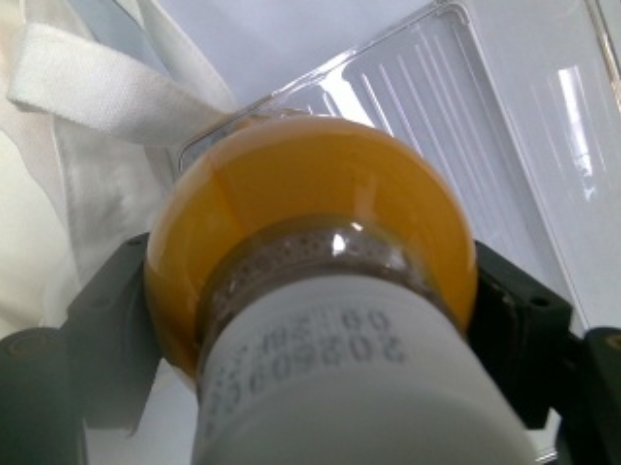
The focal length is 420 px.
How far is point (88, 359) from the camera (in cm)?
7.1
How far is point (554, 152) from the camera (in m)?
0.23
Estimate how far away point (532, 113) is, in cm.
22.5
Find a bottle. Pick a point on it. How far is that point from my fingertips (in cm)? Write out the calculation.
Where the fingertips would meet: pixel (292, 256), depth ≈ 11.2 cm
Bottle: pixel (313, 266), depth ≈ 6.3 cm
Ahead = object depth - fingertip depth = 6.3 - 11.2 = -4.9 cm
Right of the fingertips ≈ -0.1 cm
Down from the fingertips ≈ -0.1 cm
Distance = √(ahead² + right² + down²) = √((-4.9)² + (-0.1)² + (-0.1)²) = 4.9 cm
